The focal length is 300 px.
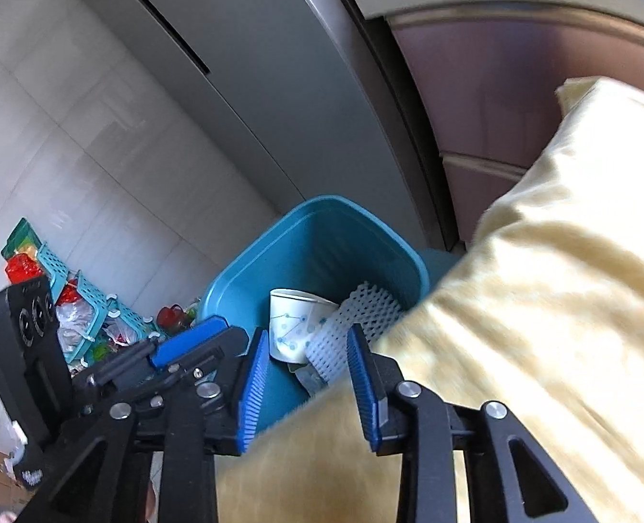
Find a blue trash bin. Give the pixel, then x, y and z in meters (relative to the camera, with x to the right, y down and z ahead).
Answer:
[322, 238], at (0.001, -0.026, 0.332)

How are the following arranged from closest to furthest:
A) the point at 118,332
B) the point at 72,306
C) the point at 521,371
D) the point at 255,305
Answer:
1. the point at 521,371
2. the point at 255,305
3. the point at 72,306
4. the point at 118,332

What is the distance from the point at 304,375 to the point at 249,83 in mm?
676

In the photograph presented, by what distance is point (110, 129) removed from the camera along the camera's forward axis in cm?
87.7

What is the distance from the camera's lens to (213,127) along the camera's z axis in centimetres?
102.6

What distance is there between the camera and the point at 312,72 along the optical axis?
0.486m

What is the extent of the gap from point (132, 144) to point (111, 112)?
0.177 metres

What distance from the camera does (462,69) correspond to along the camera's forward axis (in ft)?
1.232

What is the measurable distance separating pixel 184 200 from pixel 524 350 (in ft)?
4.434

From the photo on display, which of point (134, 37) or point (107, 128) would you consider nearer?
point (134, 37)

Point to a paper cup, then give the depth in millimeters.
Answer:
[296,325], 323 millimeters

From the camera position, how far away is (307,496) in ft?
0.321

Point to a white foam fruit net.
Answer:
(365, 310)

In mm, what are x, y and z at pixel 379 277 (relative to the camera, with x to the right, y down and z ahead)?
(63, 17, 317)

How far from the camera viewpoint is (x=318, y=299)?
1.114ft

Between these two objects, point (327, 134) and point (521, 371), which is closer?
point (521, 371)

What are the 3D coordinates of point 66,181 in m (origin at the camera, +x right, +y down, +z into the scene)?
(-1.021, -0.330, 0.820)

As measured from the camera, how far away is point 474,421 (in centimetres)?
6.6

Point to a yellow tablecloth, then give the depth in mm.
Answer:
[543,277], 103 mm

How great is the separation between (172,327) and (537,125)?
1.483 metres

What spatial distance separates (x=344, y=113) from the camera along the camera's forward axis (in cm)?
54.7
